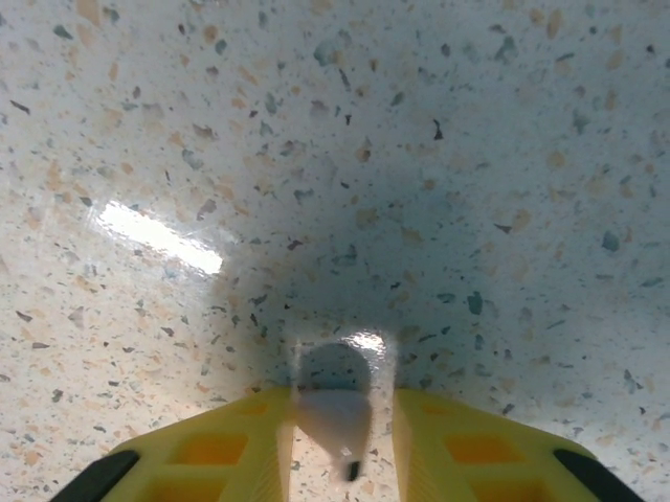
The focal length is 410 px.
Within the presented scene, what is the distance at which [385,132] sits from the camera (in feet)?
0.22

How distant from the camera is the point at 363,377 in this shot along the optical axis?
3.51 inches

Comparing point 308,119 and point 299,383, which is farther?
point 299,383

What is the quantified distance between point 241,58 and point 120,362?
69 mm

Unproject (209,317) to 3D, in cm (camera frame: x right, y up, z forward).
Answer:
(-2.6, -1.3, 8.4)

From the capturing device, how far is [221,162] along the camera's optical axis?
7.1 cm

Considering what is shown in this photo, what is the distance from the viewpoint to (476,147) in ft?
0.23

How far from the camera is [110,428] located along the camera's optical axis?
3.88 inches

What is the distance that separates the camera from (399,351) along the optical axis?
0.282ft

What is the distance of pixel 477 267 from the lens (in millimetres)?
77

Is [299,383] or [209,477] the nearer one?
[209,477]

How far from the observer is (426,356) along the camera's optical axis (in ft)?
0.28

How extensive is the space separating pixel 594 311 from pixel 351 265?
49mm

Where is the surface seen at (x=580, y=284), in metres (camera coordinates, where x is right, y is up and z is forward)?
(0.047, -0.006, 0.078)

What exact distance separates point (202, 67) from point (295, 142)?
0.74 inches

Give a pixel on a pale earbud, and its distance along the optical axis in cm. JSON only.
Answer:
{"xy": [333, 418], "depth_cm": 8.9}

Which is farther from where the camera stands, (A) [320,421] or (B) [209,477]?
(A) [320,421]

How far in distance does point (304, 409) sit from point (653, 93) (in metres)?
0.09
